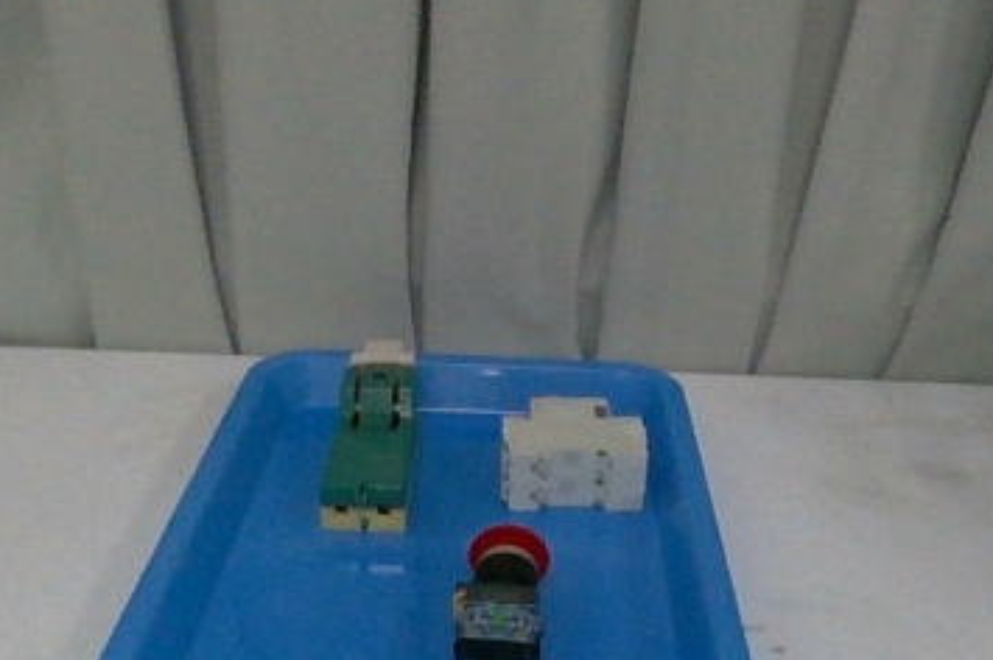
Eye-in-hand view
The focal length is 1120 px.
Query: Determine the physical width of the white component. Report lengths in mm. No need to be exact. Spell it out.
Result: Seventy-seven millimetres
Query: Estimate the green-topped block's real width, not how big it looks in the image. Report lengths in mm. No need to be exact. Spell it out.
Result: Forty-five millimetres
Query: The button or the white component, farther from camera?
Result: The white component
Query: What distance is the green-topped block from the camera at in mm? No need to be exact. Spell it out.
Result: Six hundred one millimetres
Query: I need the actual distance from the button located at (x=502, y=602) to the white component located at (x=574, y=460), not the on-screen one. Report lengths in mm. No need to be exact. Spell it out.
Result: One hundred thirty-eight millimetres
